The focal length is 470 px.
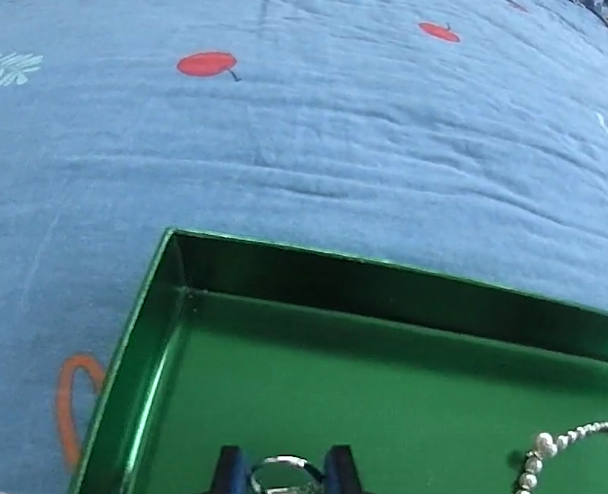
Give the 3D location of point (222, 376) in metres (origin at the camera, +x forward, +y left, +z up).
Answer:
(0.155, 0.028, -0.045)

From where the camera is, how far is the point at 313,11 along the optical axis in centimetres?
42.3

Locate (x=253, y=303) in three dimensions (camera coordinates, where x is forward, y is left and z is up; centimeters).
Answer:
(17.2, 1.9, -2.1)

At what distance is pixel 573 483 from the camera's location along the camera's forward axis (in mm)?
137

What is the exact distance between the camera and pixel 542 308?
156mm

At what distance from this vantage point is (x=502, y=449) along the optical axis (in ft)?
0.474

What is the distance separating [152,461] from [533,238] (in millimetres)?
216

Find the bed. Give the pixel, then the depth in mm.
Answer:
(293, 146), 254 mm

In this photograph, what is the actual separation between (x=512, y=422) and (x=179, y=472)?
0.398 feet

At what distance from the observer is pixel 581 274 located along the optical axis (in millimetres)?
220

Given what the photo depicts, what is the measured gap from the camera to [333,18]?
412mm

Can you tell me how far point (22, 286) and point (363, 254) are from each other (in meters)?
0.151

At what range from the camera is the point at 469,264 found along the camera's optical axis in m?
0.211

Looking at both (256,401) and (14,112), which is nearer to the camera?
(256,401)

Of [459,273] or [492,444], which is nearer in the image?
[492,444]

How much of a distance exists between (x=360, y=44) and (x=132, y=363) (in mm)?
335

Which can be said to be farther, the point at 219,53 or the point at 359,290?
the point at 219,53

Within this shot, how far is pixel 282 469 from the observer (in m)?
0.135

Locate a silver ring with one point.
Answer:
[285,482]
